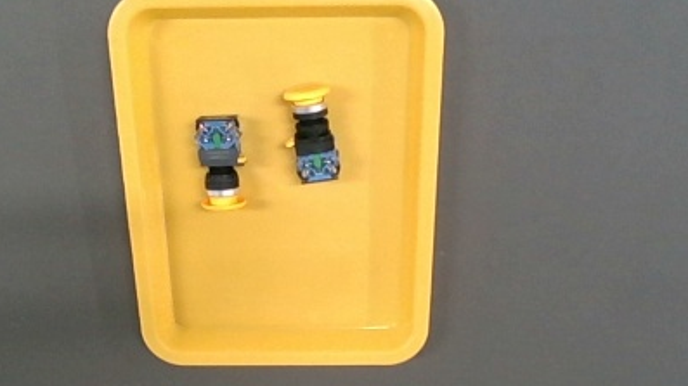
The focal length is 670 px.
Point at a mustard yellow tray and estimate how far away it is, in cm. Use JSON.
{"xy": [312, 274], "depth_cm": 63.2}
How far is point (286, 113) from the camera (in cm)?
57.9
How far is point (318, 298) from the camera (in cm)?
64.1
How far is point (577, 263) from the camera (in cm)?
62.3
